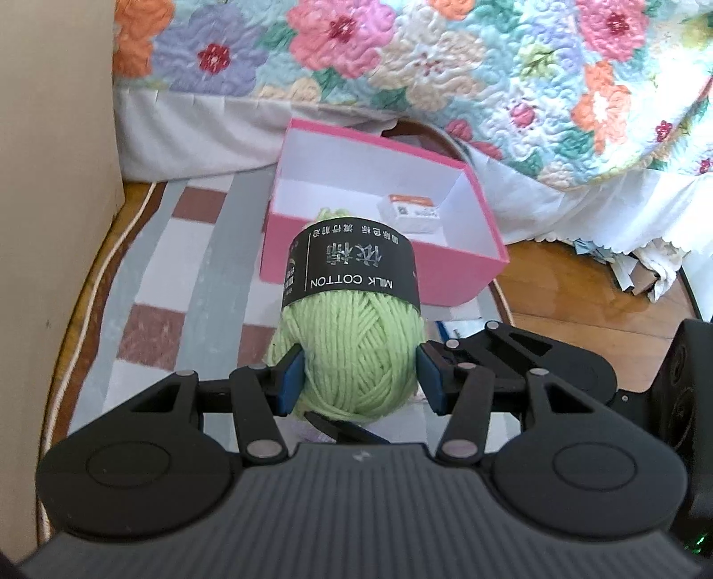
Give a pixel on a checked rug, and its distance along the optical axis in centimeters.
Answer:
(179, 249), 36.1 centimeters

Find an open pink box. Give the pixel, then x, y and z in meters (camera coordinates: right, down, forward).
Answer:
(445,276), at (0.102, 0.001, 0.386)

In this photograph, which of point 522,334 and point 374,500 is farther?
point 522,334

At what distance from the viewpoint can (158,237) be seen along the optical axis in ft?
1.180

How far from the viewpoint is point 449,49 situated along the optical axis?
1.155 ft

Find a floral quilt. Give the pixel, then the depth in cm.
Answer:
(445, 67), 37.7 cm

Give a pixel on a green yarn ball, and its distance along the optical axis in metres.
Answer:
(351,347), 0.127 metres

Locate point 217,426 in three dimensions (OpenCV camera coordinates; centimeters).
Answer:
(-13.0, 13.7, 26.2)

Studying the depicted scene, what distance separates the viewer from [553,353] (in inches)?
6.16

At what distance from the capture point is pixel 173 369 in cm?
27.8

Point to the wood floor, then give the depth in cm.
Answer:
[571,294], 59.8 cm

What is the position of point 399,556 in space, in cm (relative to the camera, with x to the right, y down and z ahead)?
(0.6, 4.1, 3.6)

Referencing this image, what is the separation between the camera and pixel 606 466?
44mm

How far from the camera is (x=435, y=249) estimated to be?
0.343 m

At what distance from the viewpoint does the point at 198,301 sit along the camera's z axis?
331 mm

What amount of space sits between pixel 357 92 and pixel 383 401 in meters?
0.458

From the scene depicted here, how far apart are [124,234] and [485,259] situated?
44.1 cm

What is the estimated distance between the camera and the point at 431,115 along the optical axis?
463 millimetres

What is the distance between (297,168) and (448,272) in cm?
27.1

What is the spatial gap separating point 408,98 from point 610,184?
0.478 m

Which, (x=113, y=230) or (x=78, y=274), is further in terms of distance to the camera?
(x=113, y=230)

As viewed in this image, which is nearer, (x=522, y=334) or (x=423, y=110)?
(x=522, y=334)
